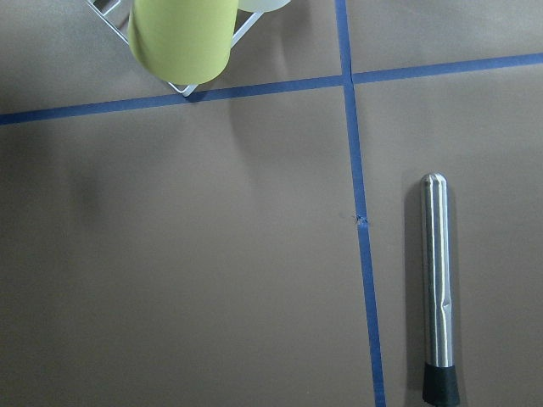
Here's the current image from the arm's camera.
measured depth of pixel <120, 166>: 379 mm
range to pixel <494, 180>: 368 mm
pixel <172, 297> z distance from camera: 379 mm
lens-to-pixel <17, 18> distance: 379 mm
